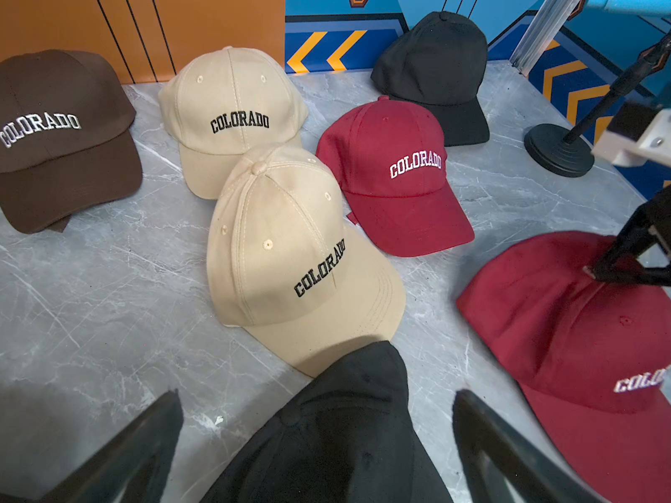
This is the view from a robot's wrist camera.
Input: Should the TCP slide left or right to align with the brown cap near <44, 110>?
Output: The brown cap near <44, 110>? left.
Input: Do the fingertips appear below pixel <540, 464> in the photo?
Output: Nope.
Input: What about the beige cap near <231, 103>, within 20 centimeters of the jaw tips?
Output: Nope
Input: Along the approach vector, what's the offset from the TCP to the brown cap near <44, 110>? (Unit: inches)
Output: The brown cap near <44, 110>: 11.3 inches.
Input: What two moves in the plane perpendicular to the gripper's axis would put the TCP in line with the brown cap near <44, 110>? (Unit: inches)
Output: Shift 12.3 inches to the left and 2.8 inches up.
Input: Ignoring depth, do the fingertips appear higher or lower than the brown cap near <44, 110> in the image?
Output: The fingertips are lower in the image.
